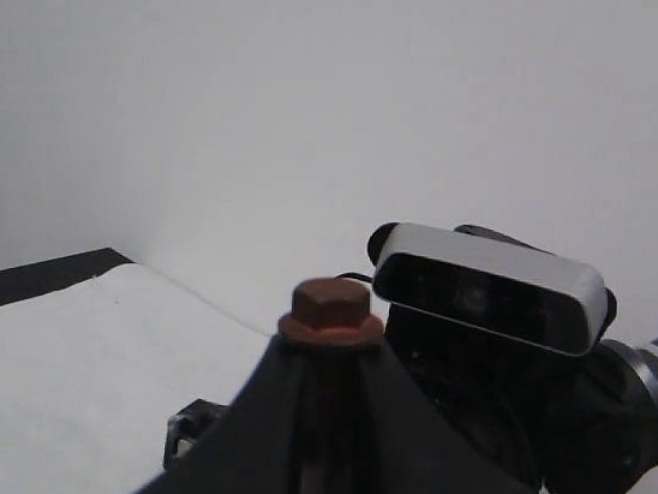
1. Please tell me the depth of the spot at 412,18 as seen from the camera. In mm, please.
657 mm
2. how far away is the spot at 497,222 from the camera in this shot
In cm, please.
67.5 cm
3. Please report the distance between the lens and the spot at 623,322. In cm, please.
65.6 cm
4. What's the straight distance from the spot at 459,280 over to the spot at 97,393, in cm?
50.0 cm
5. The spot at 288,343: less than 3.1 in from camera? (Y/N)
N
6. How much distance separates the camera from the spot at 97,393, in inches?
23.4 in
